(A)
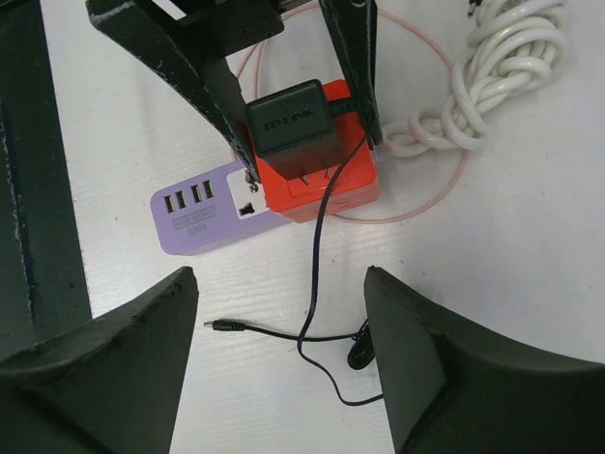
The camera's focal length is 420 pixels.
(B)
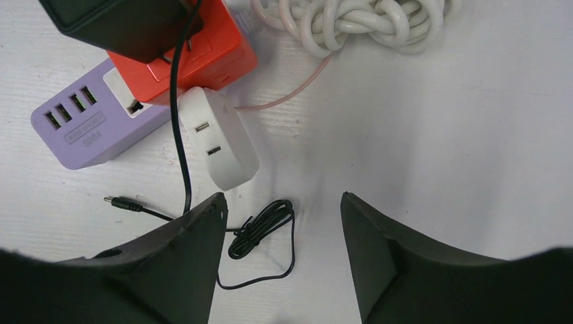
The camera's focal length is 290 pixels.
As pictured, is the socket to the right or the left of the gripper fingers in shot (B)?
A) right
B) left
B) left
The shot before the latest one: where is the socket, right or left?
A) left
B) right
A) left
